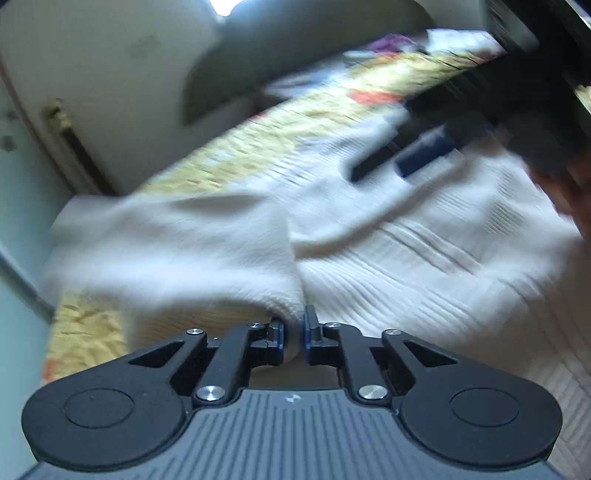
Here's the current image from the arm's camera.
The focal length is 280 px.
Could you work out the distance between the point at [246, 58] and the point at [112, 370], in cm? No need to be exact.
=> about 153 centimetres
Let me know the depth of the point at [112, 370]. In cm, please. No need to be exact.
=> about 6 centimetres
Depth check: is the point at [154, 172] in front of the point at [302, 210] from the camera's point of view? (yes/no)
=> no
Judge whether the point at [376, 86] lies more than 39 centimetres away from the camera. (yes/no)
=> yes
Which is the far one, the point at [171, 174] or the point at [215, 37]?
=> the point at [215, 37]
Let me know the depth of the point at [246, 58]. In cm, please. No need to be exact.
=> about 120 centimetres
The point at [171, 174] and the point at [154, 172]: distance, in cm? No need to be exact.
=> about 79 centimetres
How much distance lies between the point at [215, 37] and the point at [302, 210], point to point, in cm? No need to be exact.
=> about 138 centimetres
